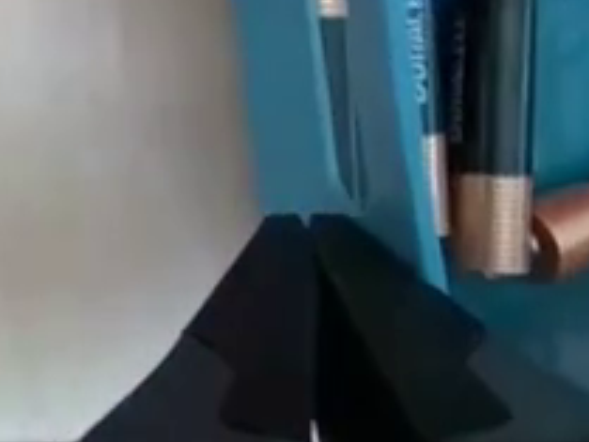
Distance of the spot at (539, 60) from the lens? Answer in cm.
Depth: 16.5 cm.
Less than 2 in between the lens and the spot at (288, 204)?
No.
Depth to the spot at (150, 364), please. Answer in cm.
About 15.0 cm.
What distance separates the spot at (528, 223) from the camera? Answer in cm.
15.2 cm, roughly.
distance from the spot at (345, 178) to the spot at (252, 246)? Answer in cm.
Around 1.7 cm.
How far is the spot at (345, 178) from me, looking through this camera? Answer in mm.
Its depth is about 108 mm.
